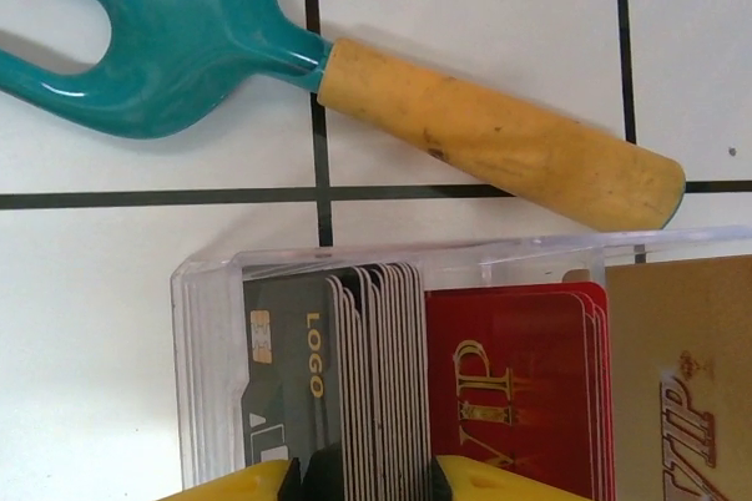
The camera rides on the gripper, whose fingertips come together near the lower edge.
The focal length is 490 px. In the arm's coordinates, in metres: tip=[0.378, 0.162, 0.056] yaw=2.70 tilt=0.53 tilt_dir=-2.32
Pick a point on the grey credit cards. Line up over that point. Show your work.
Grey credit cards: at (378, 374)
Spot straight below the gripper: (363, 484)
Error right in the image ≈ 0.003 m
Error up in the image ≈ 0.021 m
Image right, in the arm's axes = (cos(yaw), sin(yaw)) = (cos(2.70), sin(2.70)) = (-0.904, 0.427)
Image up, in the arm's axes = (-sin(yaw), cos(yaw)) = (-0.427, -0.904)
Move = error right × image right + error up × image up = 0.003 × (-0.904, 0.427) + 0.021 × (-0.427, -0.904) = (-0.012, -0.018) m
Goal = tip + move = (0.378, 0.162) + (-0.012, -0.018) = (0.366, 0.144) m
Length of the move = √((-0.012)² + (-0.018)²) = 0.022 m
Lined up already (within 0.02 m)? 0.022 ≥ 0.02, so no
